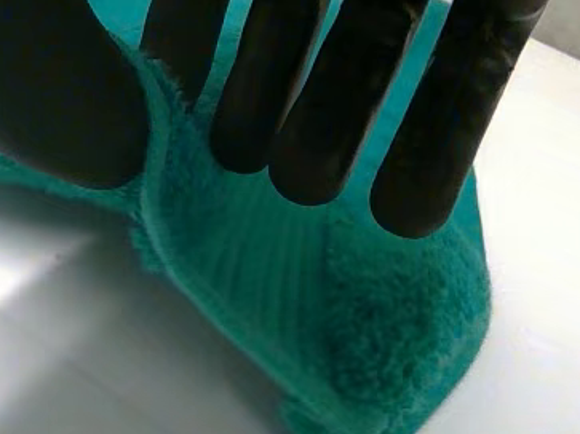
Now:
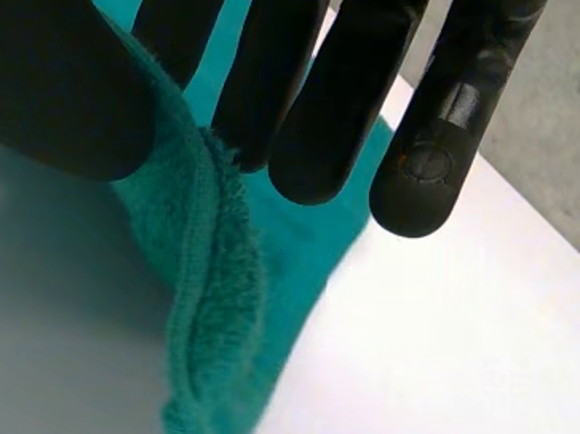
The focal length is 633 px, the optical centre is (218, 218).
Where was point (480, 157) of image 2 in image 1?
out of view
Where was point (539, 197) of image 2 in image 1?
out of view
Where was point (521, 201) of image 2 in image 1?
out of view
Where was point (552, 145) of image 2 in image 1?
out of view
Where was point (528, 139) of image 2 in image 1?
out of view
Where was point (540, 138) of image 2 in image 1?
out of view
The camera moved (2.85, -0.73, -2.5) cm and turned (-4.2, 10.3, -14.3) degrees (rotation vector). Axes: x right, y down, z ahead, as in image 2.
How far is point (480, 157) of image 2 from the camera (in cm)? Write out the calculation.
Same point in image 1: out of view, so can't triangulate
Depth by eye ≈ 59.6 cm
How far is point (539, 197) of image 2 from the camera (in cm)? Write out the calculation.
Same point in image 1: out of view, so can't triangulate
Depth by eye ≈ 59.6 cm
